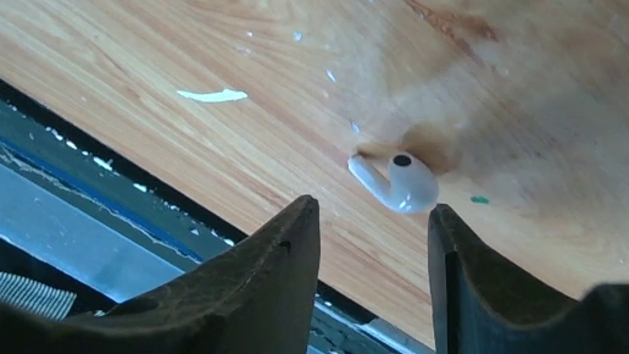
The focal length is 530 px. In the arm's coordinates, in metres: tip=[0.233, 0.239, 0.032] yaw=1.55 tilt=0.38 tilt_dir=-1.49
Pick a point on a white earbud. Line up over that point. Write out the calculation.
White earbud: at (407, 193)
Going straight down, the gripper lands at: (390, 172)
Offset right in the image ≈ 0.007 m
Offset up in the image ≈ -0.003 m
Image right, in the arm's axes = (cos(yaw), sin(yaw)) = (cos(1.55), sin(1.55)) = (0.021, 1.000)
Image up, in the arm's axes = (-sin(yaw), cos(yaw)) = (-1.000, 0.021)
Move = offset right × image right + offset up × image up = 0.007 × (0.021, 1.000) + (-0.003) × (-1.000, 0.021) = (0.003, 0.007) m
New position = tip + move = (0.233, 0.239) + (0.003, 0.007) = (0.236, 0.246) m
Length of the move = √(0.003² + 0.007²) = 0.008 m
Lined up before the move (within 0.02 m)? 0.008 < 0.02, so yes
